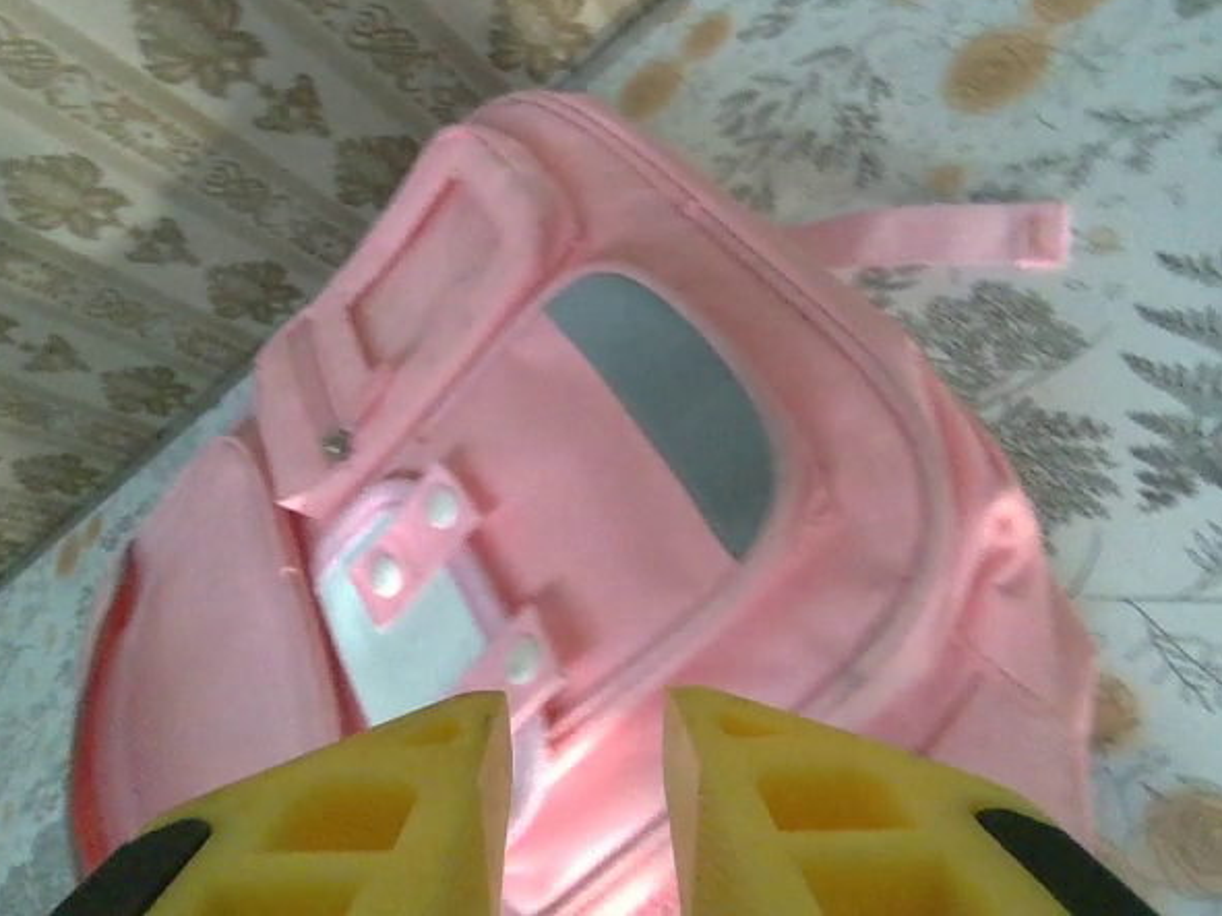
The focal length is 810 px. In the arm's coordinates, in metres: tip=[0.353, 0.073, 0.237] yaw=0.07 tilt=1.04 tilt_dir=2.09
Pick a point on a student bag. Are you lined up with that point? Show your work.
Student bag: pixel (840, 524)
Where the gripper would land if lowered vertically: (998, 773)
Error right in the picture ≈ -0.003 m
Error up in the picture ≈ 0.055 m
Picture right, in the arm's axes = (cos(yaw), sin(yaw)) = (cos(0.07), sin(0.07)) = (0.998, 0.070)
Picture up, in the arm's axes = (-sin(yaw), cos(yaw)) = (-0.070, 0.998)
Move = error right × picture right + error up × picture up = -0.003 × (0.998, 0.070) + 0.055 × (-0.070, 0.998) = (-0.007, 0.055) m
New position = tip + move = (0.353, 0.073) + (-0.007, 0.055) = (0.346, 0.128) m
Length of the move = √((-0.007)² + 0.055²) = 0.055 m
Lined up (within 0.02 m)? 0.055 ≥ 0.02, so no
